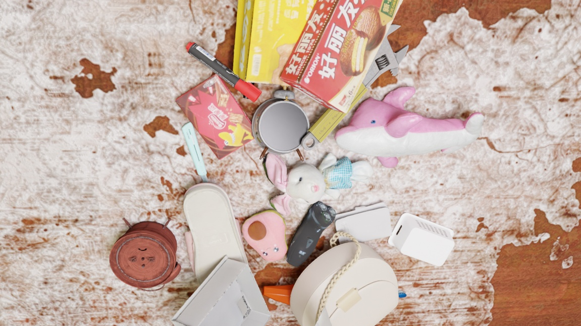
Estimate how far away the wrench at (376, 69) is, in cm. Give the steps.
Edges: (400, 26), (304, 148)
True size across the line of sight ≈ 27.6 cm
Size in pixels = √((400 − 304)² + (148 − 26)²) = 155 px
Focal length ≈ 460 px
Distance from the camera = focal length × true size ÷ size in pixels = 460 × 27.6 ÷ 155 = 81.9 cm
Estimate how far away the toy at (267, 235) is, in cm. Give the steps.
Edges: (268, 209), (268, 261)
True size across the line of sight ≈ 10.4 cm
Size in pixels = 261 − 209 = 52 px
Distance from the camera = focal length × true size ÷ size in pixels = 460 × 10.4 ÷ 52 = 92.0 cm
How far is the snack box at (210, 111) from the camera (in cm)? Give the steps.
Edges: (196, 86), (238, 148)
True size across the line of sight ≈ 13.6 cm
Size in pixels = √((238 − 196)² + (148 − 86)²) = 75 px
Distance from the camera = focal length × true size ÷ size in pixels = 460 × 13.6 ÷ 75 = 83.4 cm
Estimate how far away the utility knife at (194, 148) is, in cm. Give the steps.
Edges: (185, 123), (206, 181)
True size across the line of sight ≈ 11.5 cm
Size in pixels = √((206 − 185)² + (181 − 123)²) = 62 px
Distance from the camera = focal length × true size ÷ size in pixels = 460 × 11.5 ÷ 62 = 85.3 cm
